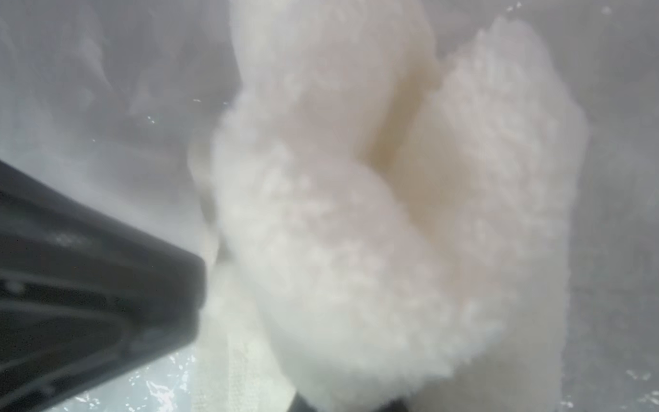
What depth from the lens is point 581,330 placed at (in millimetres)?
102

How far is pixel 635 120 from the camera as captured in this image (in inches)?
3.62

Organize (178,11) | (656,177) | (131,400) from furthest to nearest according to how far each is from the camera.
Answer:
1. (131,400)
2. (178,11)
3. (656,177)

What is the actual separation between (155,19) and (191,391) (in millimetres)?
149

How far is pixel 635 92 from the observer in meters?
0.091

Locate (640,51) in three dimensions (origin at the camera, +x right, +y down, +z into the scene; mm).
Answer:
(80, -38, 90)

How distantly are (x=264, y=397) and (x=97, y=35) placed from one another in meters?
0.163

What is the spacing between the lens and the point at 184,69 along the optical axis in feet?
0.422

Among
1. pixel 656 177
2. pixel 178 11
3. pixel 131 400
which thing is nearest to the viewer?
pixel 656 177

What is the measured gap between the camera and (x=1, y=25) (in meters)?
0.159

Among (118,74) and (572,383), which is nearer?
(572,383)

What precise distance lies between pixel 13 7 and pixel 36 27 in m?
0.021

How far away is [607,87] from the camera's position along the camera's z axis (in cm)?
9.2

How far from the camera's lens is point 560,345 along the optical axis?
100 millimetres

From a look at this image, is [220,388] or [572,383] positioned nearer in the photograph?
[572,383]

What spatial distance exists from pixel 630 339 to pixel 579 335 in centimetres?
1.1

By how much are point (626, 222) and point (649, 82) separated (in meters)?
0.035

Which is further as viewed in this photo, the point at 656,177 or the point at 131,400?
the point at 131,400

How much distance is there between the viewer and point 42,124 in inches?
6.11

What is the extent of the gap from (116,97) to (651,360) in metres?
0.209

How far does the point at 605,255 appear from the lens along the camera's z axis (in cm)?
9.7

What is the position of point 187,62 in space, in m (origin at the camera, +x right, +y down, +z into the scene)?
(-0.059, -0.055, 0.128)

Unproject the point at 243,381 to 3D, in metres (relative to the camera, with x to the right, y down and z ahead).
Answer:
(-0.034, 0.064, 0.125)
